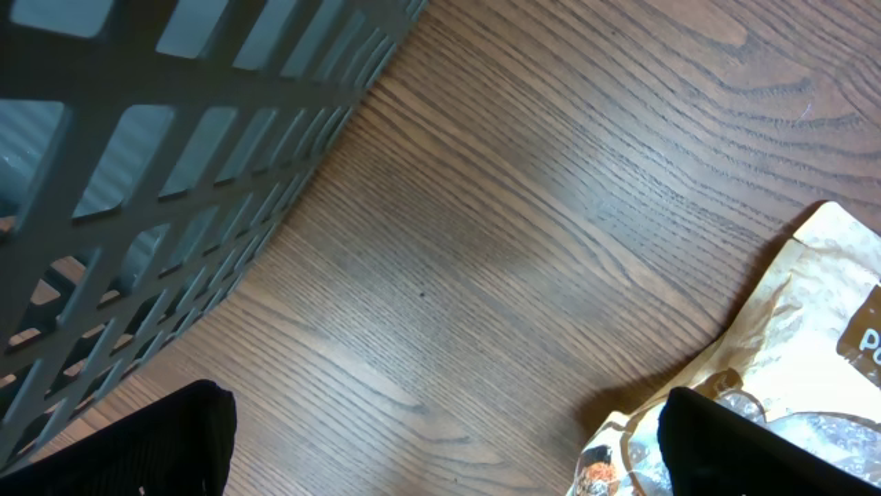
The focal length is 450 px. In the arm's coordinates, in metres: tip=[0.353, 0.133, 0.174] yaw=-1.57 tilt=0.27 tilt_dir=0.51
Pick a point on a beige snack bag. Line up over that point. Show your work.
Beige snack bag: at (788, 369)
Spot straight below the gripper: (481, 239)
Error right in the image: about 0.164 m
Error up in the image: about -0.057 m
Image right, in the arm's axes = (cos(yaw), sin(yaw)) = (cos(-1.57), sin(-1.57)) = (0.001, -1.000)
Image up, in the arm's axes = (-sin(yaw), cos(yaw)) = (1.000, 0.001)
Move = error right * image right + error up * image up = 0.164 * (0.001, -1.000) + (-0.057) * (1.000, 0.001) = (-0.057, -0.164) m
Goal = tip + move = (0.353, 0.133) + (-0.057, -0.164) = (0.296, -0.031) m
Distance to move = sqrt((-0.057)^2 + (-0.164)^2) = 0.174 m
Lined up already (within 0.02 m)? 0.174 >= 0.02, so no
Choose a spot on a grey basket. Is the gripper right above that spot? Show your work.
Grey basket: at (245, 83)
Spot straight below the gripper: (481, 239)
Error right in the image: about -0.050 m
Error up in the image: about 0.069 m
Image right, in the arm's axes = (cos(yaw), sin(yaw)) = (cos(-1.57), sin(-1.57)) = (0.001, -1.000)
Image up, in the arm's axes = (-sin(yaw), cos(yaw)) = (1.000, 0.001)
Move = error right * image right + error up * image up = -0.050 * (0.001, -1.000) + 0.069 * (1.000, 0.001) = (0.069, 0.050) m
Goal = tip + move = (0.353, 0.133) + (0.069, 0.050) = (0.422, 0.183) m
Distance to move = sqrt(0.069^2 + 0.050^2) = 0.085 m
Lined up (within 0.02 m)? 0.085 >= 0.02, so no
